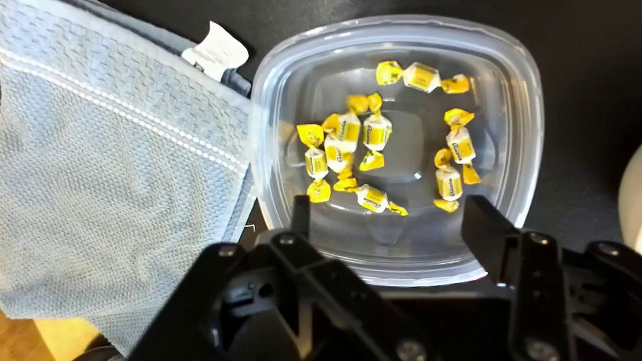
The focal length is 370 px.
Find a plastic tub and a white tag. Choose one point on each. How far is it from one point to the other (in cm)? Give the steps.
Plastic tub: at (404, 251), depth: about 27.1 cm
White tag: at (219, 54), depth: about 25.9 cm
Gap in the image plane: about 19.4 cm
Depth gap = 27.1 - 25.9 = 1.2 cm
Straight-line distance = sqrt(gap in the image plane^2 + depth gap^2) = sqrt(19.4^2 + 1.2^2) = 19.4 cm
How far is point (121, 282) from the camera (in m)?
0.36
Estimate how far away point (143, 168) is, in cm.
30.6
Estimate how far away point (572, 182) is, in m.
0.26
